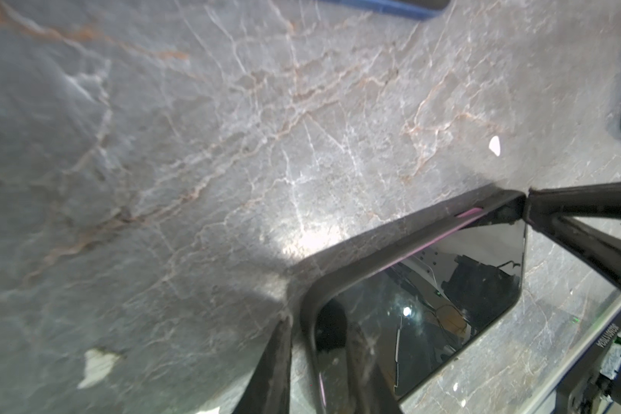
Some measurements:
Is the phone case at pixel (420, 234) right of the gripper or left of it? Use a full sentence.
Relative to the gripper, the phone case at pixel (420, 234) is on the right.
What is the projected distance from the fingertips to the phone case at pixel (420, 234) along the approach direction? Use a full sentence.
In the pointing direction, the distance still to close between the jaws and the phone case at pixel (420, 234) is 38 millimeters.
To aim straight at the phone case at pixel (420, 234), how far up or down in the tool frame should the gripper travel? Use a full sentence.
The up/down move of the end effector in its own frame that lines it up with the phone case at pixel (420, 234) is 14 millimeters up.
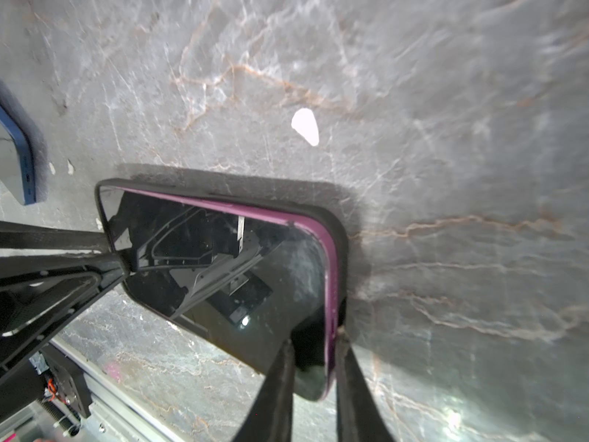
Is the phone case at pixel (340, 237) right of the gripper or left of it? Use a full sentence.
Relative to the gripper, the phone case at pixel (340, 237) is on the right.
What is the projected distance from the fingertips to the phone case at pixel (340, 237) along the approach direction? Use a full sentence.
In the pointing direction, the distance still to close between the jaws and the phone case at pixel (340, 237) is 13 millimeters.
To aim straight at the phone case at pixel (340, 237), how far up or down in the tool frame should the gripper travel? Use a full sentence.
The up/down move of the end effector in its own frame that lines it up with the phone case at pixel (340, 237) is 41 millimeters up.
